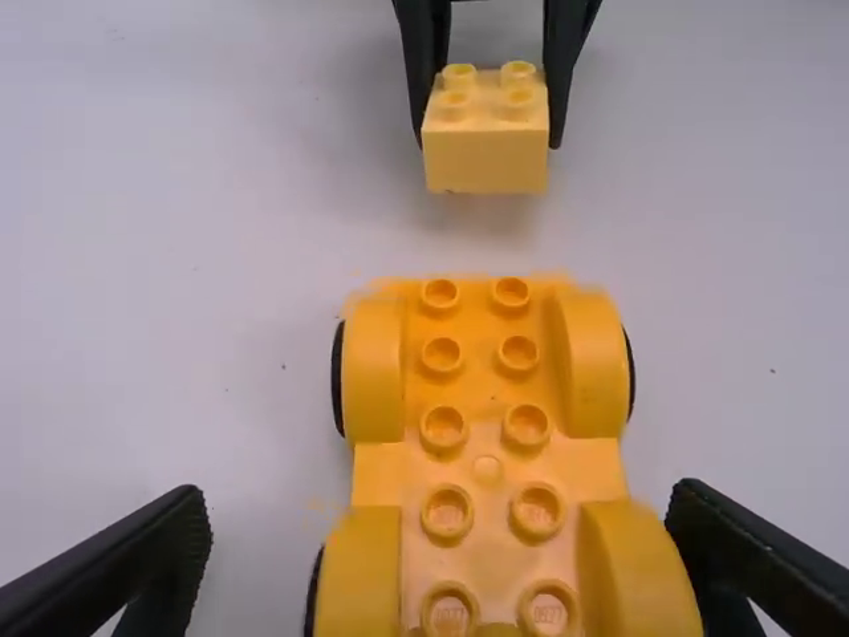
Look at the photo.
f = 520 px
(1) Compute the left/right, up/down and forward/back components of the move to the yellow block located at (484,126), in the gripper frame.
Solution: Right: 0.5 in, up: 2.4 in, forward: 2.7 in
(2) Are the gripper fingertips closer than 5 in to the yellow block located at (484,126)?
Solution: Yes
